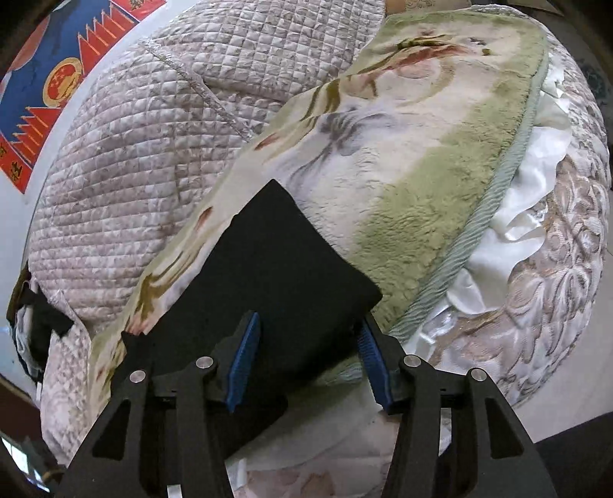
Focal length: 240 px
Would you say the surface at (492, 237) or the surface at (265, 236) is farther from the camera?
surface at (265, 236)
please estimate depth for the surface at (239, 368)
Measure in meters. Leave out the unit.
0.081
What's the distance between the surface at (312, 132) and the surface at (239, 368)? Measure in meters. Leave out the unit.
0.304
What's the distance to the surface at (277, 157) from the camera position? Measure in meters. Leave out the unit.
0.309
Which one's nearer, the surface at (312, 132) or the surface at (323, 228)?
surface at (323, 228)
